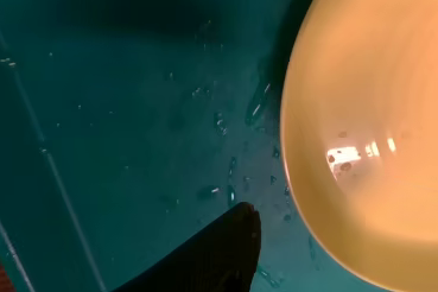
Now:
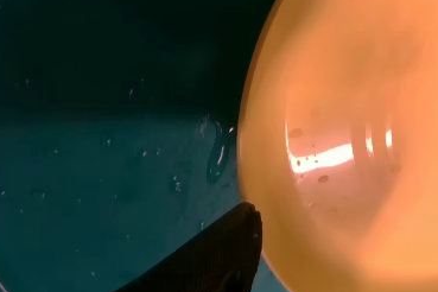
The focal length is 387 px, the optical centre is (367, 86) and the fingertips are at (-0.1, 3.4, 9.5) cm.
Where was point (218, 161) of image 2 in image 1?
[253, 112]
